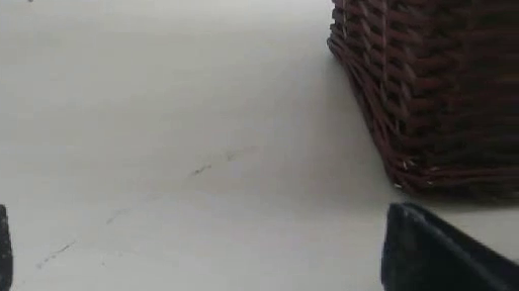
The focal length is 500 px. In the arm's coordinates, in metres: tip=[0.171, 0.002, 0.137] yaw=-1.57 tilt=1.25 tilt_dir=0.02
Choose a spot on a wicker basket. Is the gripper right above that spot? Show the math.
Wicker basket: at (425, 27)
Spot straight below the gripper: below the image
Error right in the image ≈ 0.132 m
Error up in the image ≈ 0.186 m
Image right, in the arm's axes = (cos(yaw), sin(yaw)) = (cos(-1.57), sin(-1.57)) = (0.001, -1.000)
Image up, in the arm's axes = (-sin(yaw), cos(yaw)) = (1.000, 0.001)
Move = error right × image right + error up × image up = 0.132 × (0.001, -1.000) + 0.186 × (1.000, 0.001) = (0.186, -0.132) m
Goal = tip + move = (0.171, 0.002) + (0.186, -0.132) = (0.357, -0.130) m
Length of the move = √(0.186² + (-0.132)²) = 0.228 m
Lined up (within 0.02 m)? 0.228 ≥ 0.02, so no
